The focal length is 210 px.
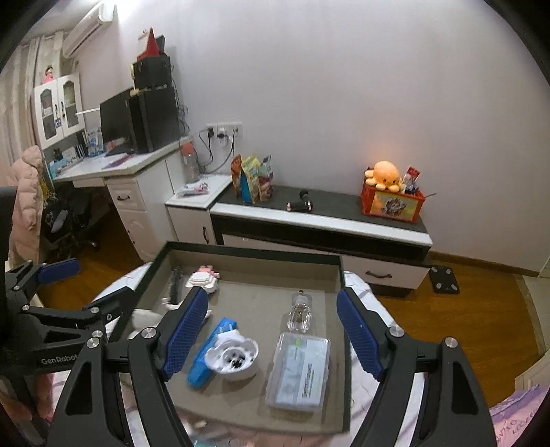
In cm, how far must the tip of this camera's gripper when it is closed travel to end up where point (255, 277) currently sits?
19.8

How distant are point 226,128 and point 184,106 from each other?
340 millimetres

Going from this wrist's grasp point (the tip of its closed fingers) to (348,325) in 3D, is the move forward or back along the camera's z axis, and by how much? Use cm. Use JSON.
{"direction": "back", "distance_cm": 3.3}

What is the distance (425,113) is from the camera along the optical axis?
2.494 feet

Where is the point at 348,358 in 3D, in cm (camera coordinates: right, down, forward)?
(7.8, 12.2, 17.7)

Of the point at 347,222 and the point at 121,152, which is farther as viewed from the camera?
the point at 121,152

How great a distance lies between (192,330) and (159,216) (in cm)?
117.2

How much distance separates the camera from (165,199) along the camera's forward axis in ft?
3.639

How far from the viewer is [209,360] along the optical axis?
0.176 metres

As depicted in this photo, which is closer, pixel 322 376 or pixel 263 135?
pixel 322 376

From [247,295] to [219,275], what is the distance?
0.183 feet

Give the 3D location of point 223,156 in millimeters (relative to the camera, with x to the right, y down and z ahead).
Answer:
(-299, -498, 1246)

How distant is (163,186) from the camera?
1074mm

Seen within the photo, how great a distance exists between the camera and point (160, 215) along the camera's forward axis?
43.01 inches

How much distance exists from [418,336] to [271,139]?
1.366m

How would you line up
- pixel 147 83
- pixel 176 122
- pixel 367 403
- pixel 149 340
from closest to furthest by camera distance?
1. pixel 149 340
2. pixel 367 403
3. pixel 147 83
4. pixel 176 122

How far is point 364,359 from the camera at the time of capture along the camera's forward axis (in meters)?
0.075

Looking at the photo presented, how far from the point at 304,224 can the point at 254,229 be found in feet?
0.904

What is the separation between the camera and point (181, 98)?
1054 mm

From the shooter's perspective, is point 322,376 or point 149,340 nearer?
point 149,340

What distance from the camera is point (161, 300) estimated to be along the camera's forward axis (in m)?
0.288

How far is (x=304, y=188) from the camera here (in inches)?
49.12

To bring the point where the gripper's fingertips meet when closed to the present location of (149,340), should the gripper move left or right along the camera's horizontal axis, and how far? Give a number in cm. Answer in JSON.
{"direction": "left", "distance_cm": 4.9}

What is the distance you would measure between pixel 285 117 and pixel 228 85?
15.18 inches

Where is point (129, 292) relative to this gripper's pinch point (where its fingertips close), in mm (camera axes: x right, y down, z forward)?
(-110, 7, 4)

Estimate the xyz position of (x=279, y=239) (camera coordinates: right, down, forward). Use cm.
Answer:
(4.3, 1.8, 106.3)

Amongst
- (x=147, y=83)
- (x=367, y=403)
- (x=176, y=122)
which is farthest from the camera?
(x=176, y=122)
